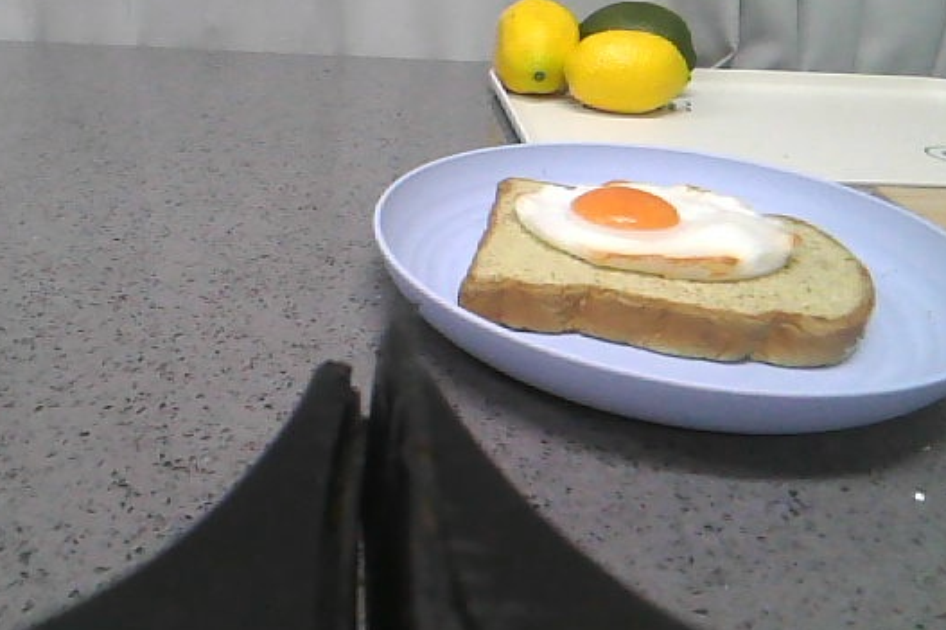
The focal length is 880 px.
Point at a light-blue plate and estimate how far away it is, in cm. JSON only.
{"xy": [435, 241], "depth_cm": 36.8}
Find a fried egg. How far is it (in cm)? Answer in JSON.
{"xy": [665, 239], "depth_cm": 31.9}
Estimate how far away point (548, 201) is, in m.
0.356
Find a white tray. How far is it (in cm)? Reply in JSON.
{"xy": [812, 126], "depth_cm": 60.0}
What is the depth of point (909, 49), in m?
0.756
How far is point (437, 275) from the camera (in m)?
0.346
